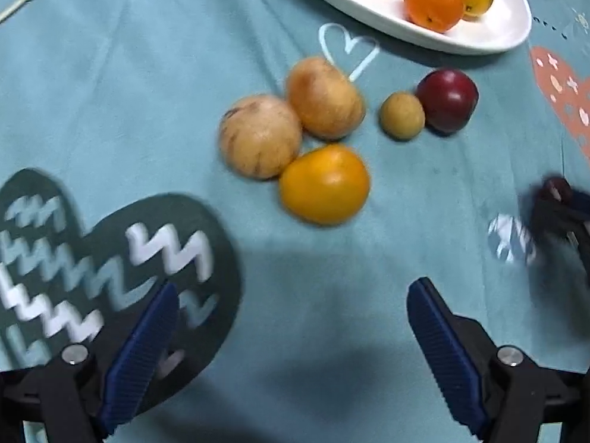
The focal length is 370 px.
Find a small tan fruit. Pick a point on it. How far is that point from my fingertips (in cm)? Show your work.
Where the fingertips would meet: pixel (290, 280), depth ≈ 13.1 cm
Small tan fruit: pixel (402, 115), depth ≈ 19.7 cm
Ahead = object depth - fingertip depth = 19.7 - 13.1 = 6.6 cm
Right of the fingertips ≈ 6.3 cm
Down from the fingertips ≈ -7.4 cm
Distance = √(ahead² + right² + down²) = √(6.6² + 6.3² + (-7.4)²) = 11.7 cm
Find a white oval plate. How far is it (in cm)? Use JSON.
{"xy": [505, 21], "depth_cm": 26.6}
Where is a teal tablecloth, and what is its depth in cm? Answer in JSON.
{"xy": [112, 74], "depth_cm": 18.9}
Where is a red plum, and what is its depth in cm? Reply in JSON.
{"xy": [447, 99], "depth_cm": 19.7}
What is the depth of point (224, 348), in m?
0.149
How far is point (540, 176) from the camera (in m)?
0.227
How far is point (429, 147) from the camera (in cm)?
21.4
